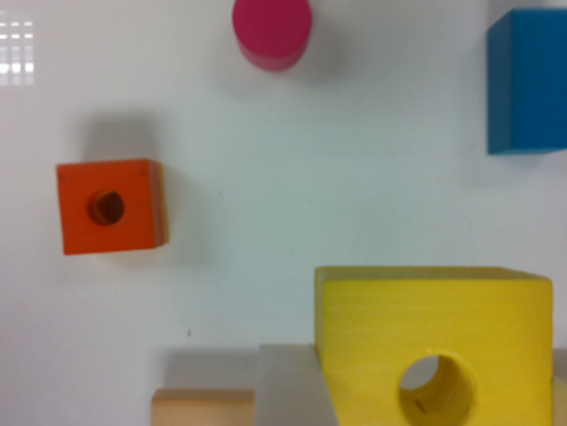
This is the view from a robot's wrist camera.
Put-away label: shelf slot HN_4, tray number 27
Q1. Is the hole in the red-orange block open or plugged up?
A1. The hole in the red-orange block looks open, with nothing plugged into it.

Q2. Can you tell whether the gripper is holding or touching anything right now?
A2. It isn't clear from this view: a grey piece at the bottom edge sits right beside the yellow block, but I can't tell whether it is gripping it.

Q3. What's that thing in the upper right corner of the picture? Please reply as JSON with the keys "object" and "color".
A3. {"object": "block", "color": "blue"}

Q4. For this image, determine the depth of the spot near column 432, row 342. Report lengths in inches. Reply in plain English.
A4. The depth is 4.5 inches.

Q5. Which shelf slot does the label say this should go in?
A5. Slot HN_4

